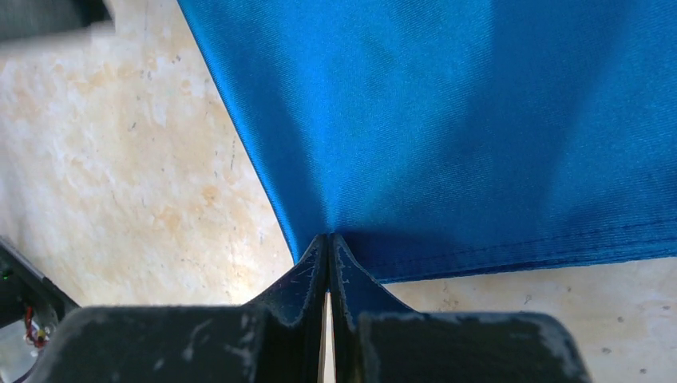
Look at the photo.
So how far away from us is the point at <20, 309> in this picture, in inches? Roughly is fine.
16 in
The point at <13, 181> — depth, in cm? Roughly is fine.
36 cm
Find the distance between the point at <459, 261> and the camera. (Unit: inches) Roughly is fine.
5 in
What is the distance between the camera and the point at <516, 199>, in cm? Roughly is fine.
11 cm
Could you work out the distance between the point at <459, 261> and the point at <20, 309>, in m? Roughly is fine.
0.53 m
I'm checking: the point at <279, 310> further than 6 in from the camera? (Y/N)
N
